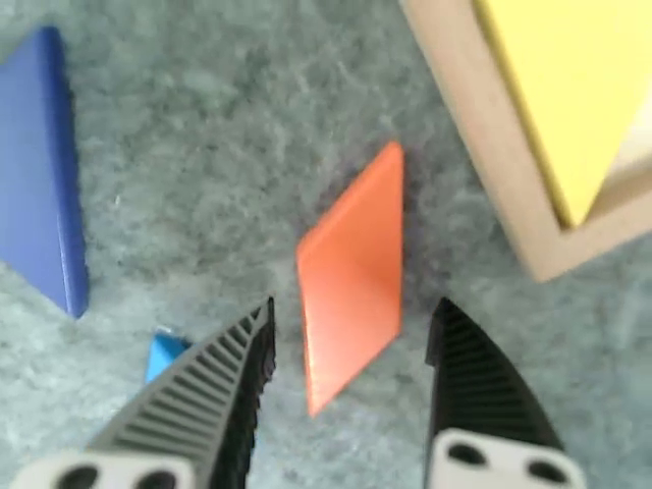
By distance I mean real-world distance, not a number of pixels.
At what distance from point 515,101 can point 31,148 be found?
10.7 centimetres

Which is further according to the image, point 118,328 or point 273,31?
point 118,328

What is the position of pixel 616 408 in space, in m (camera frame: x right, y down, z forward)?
(0.091, 0.050, 0.143)

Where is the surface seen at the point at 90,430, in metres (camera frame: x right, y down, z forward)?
(-0.073, 0.057, 0.143)

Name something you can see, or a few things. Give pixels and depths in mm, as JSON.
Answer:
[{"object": "orange parallelogram", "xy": [351, 275], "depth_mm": 114}, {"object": "blue triangle", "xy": [42, 164], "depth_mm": 103}]

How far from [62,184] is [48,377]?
63 millimetres

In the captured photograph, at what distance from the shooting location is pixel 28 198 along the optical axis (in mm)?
105

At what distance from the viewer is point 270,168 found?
11.1 cm

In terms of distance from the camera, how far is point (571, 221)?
11.2 cm

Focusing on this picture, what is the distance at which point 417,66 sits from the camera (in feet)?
0.337

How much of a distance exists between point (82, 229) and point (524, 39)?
11.1cm

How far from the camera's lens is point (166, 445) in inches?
3.10

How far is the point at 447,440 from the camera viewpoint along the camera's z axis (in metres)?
0.075

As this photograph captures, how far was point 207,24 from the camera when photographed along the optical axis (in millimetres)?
100

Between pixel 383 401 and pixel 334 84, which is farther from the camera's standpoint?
pixel 383 401

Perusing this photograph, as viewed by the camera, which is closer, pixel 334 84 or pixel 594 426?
pixel 334 84

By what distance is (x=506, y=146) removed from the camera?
107mm
